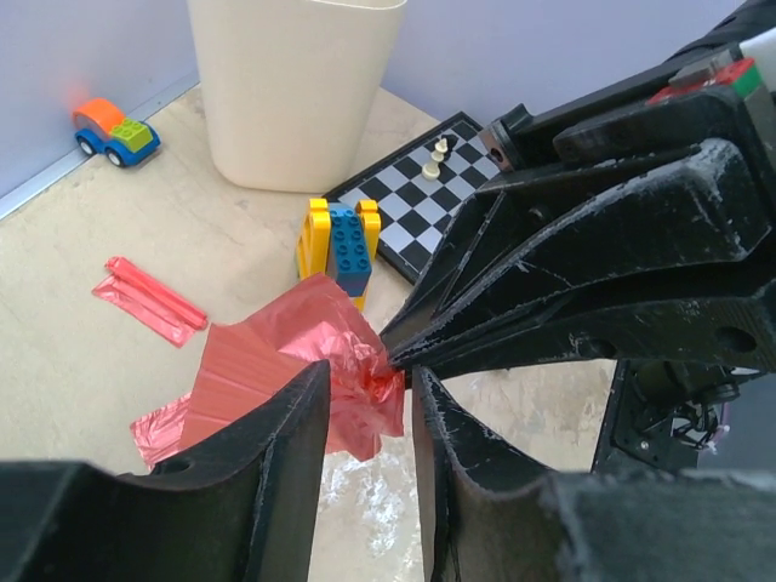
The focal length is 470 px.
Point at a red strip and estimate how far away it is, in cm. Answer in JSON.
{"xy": [130, 287], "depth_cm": 50.2}
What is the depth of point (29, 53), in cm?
48.1
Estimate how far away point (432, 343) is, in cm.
14.5
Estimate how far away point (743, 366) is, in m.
0.104
